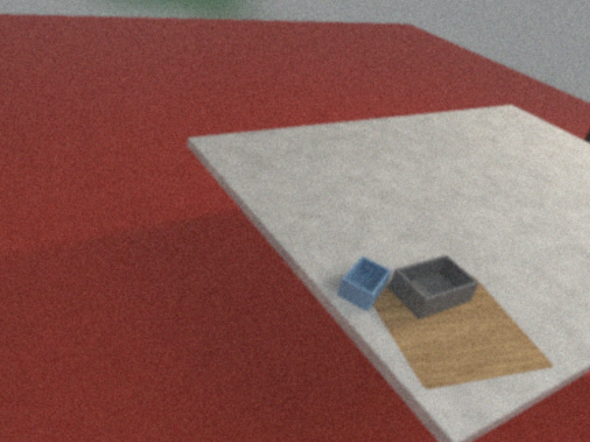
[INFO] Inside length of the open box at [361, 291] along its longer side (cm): 9.2
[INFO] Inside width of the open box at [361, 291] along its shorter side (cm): 5.9
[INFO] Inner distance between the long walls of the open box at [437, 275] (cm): 8.4
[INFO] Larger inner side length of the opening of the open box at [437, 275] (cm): 14.2
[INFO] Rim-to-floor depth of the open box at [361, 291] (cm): 4.0
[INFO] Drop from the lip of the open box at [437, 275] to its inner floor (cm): 4.7
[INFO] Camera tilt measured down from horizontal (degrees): 34
